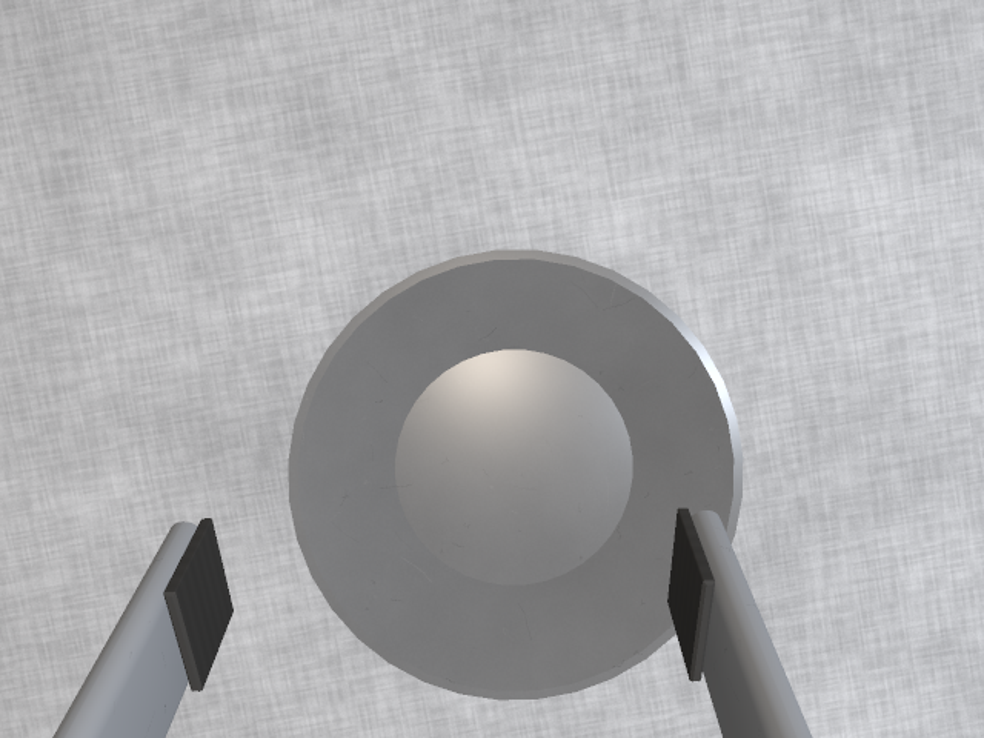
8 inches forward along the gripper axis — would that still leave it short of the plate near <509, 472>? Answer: Nope
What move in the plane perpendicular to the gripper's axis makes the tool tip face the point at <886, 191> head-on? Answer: Right by 5.7 inches, up by 1.1 inches
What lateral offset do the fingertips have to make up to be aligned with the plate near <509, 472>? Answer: Right by 0.6 inches
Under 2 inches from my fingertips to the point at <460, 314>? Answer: Nope
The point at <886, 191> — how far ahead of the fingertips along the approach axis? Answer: 6.0 inches
